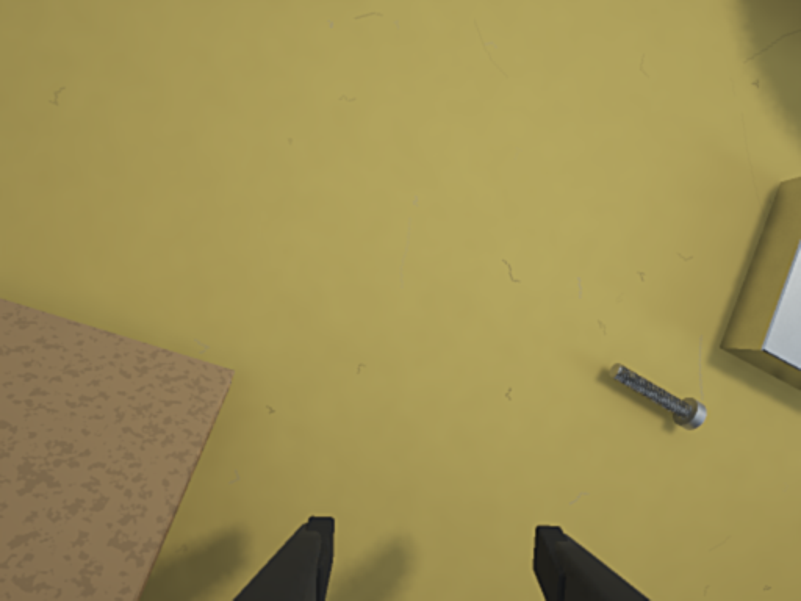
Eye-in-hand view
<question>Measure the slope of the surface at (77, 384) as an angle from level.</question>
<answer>57 degrees.</answer>
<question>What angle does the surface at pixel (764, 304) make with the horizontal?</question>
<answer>90 degrees.</answer>
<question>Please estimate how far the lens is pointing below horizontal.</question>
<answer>77 degrees.</answer>
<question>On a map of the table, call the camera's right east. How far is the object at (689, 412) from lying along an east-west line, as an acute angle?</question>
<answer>29 degrees.</answer>
